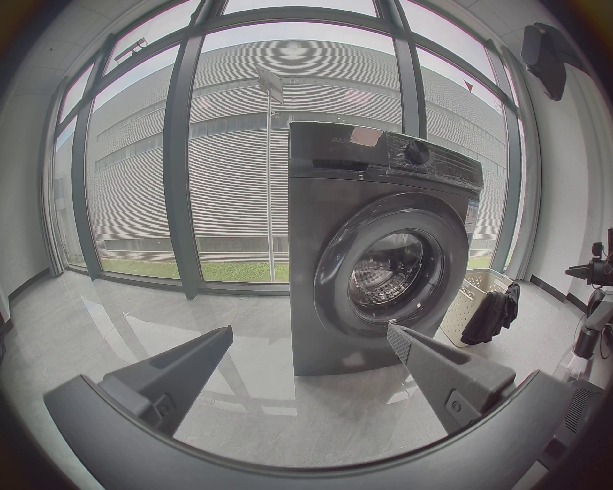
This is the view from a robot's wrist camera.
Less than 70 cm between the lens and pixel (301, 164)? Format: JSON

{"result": true}

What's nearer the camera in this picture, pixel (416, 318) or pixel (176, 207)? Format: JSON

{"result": "pixel (416, 318)"}

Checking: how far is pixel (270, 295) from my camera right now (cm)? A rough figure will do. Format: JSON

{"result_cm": 109}

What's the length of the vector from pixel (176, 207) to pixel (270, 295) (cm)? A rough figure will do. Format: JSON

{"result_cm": 83}

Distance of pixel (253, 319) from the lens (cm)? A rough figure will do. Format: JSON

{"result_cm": 87}

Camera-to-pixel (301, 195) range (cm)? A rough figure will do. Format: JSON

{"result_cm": 34}

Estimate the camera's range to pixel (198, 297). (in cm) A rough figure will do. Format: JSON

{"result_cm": 101}

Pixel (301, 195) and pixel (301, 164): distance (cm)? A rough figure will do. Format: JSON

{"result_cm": 6}

